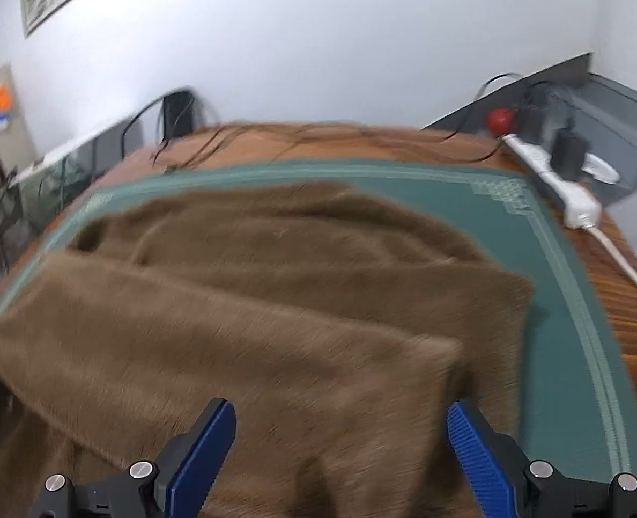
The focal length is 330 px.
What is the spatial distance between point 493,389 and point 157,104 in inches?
91.80

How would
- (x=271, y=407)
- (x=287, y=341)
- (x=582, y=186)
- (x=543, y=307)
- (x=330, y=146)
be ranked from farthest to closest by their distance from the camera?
(x=330, y=146)
(x=582, y=186)
(x=543, y=307)
(x=287, y=341)
(x=271, y=407)

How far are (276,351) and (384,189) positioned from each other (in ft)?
0.870

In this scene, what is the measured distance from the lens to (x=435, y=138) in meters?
0.539

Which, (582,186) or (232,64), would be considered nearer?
(582,186)

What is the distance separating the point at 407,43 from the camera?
57.79 inches

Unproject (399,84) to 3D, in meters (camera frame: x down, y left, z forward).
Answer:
(-0.992, -0.424, 1.631)

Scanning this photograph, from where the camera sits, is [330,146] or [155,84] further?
[155,84]

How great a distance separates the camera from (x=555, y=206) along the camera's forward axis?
333mm

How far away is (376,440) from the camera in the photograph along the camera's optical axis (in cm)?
12.6

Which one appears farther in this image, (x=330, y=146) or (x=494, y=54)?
(x=494, y=54)

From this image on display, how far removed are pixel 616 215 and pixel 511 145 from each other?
992 millimetres

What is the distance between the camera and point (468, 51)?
141.6cm

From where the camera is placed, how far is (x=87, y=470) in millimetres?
138

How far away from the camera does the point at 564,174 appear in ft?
1.110

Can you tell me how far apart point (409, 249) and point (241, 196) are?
0.179 meters

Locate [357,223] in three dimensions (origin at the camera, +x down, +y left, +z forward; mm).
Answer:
(-31, -34, 288)

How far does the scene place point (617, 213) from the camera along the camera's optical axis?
2.976ft

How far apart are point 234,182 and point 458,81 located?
1.647 metres

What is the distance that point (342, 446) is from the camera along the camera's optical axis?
0.128 metres

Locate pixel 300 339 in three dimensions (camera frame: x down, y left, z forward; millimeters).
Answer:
(45, 10, 180)

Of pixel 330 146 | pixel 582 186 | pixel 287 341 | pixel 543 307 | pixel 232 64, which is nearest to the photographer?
pixel 287 341

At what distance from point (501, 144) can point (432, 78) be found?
1.386 meters
